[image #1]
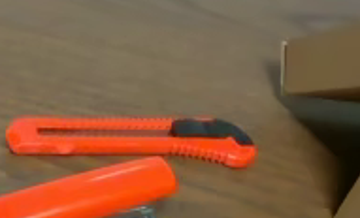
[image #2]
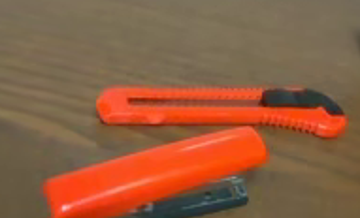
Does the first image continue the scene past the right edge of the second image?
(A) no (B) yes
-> (B)
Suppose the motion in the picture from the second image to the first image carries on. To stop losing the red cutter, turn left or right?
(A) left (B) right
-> (A)
